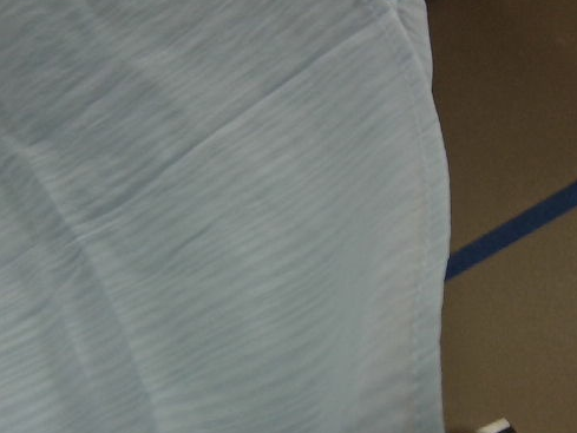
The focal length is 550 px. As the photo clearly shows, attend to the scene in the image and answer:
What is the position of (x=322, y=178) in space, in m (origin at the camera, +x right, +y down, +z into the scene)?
(0.015, -0.016, 0.233)

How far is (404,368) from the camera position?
0.198 meters

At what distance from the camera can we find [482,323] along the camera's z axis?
0.796 feet

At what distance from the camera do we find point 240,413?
217mm

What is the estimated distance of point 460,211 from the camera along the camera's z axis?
0.234 m

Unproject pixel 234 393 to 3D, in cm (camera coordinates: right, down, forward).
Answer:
(-2.2, 7.3, 22.1)

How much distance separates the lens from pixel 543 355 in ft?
0.798

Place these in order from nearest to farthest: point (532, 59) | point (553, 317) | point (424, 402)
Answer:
1. point (424, 402)
2. point (532, 59)
3. point (553, 317)

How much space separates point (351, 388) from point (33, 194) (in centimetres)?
15.7

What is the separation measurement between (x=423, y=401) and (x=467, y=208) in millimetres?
86

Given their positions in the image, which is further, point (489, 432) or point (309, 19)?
point (489, 432)

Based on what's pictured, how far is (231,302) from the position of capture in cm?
23.4

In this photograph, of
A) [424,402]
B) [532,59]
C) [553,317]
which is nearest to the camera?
[424,402]

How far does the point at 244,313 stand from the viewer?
22.9 cm

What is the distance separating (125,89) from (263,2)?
67mm

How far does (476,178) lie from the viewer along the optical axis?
23.0 cm

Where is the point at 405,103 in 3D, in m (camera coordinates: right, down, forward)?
(0.047, -0.046, 0.223)

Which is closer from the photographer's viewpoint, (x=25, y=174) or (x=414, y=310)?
(x=414, y=310)

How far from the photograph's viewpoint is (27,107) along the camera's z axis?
0.233 metres

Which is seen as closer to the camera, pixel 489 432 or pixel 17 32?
pixel 17 32

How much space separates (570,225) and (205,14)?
0.174 meters

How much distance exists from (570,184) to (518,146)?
0.089 ft

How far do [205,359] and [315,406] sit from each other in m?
0.055
